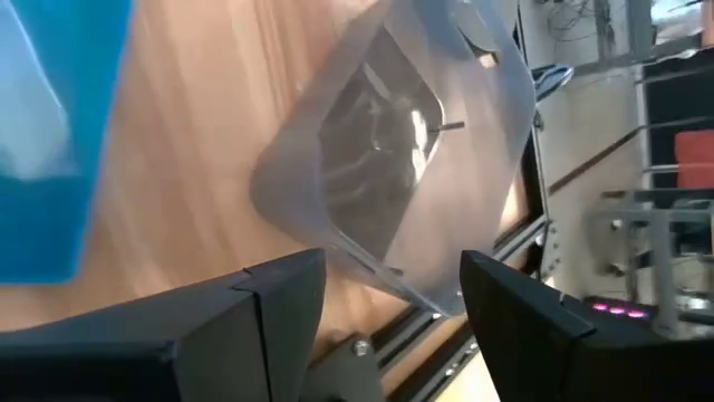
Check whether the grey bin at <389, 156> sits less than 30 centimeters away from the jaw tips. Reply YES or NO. YES.
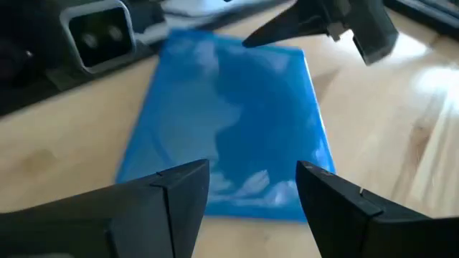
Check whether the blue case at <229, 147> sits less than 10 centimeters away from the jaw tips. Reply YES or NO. YES.
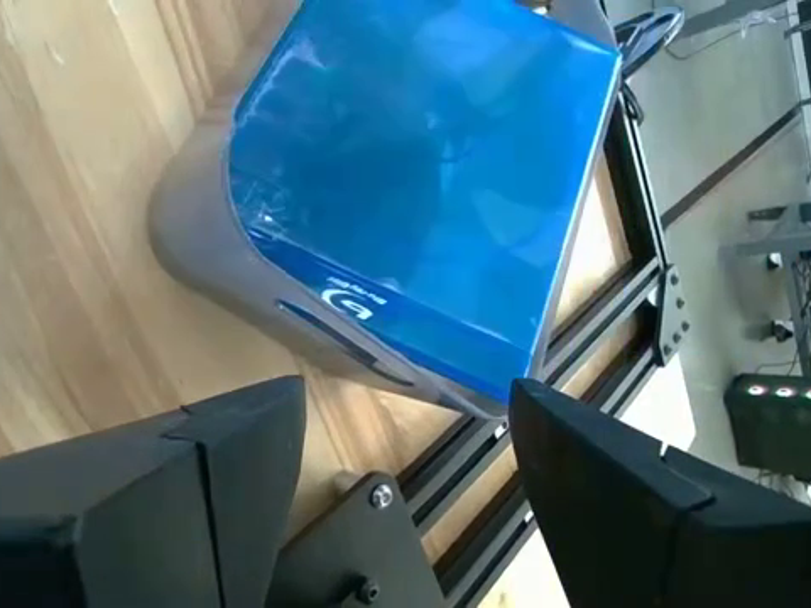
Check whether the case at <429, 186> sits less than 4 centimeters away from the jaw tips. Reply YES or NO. NO.
